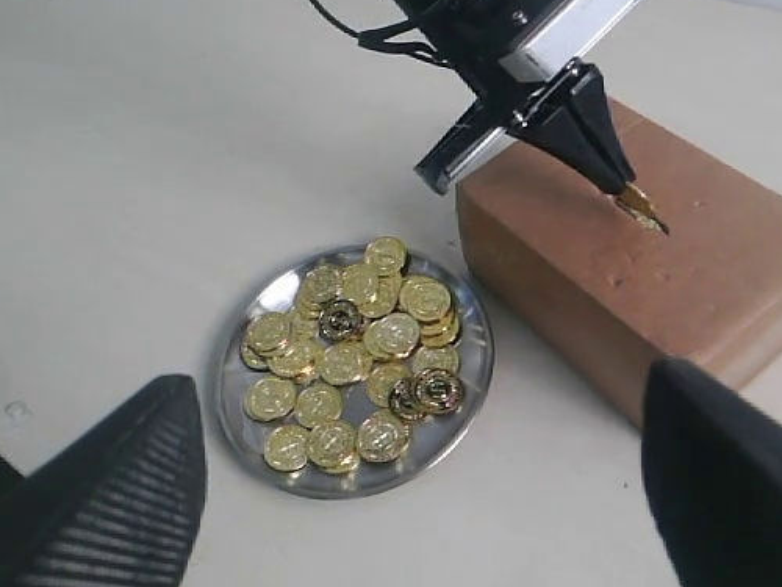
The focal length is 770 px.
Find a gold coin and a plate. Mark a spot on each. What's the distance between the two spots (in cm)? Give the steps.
Gold coin: at (285, 454), depth ≈ 52.2 cm
Plate: at (435, 435), depth ≈ 51.7 cm
Gap across the image ≈ 10.2 cm
Depth gap = 52.2 - 51.7 = 0.5 cm
Straight-line distance = √(gap across the image² + depth gap²) = √(10.2² + 0.5²) = 10.2 cm
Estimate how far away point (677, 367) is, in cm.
11.3
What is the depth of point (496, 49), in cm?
39.6
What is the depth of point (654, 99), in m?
0.686
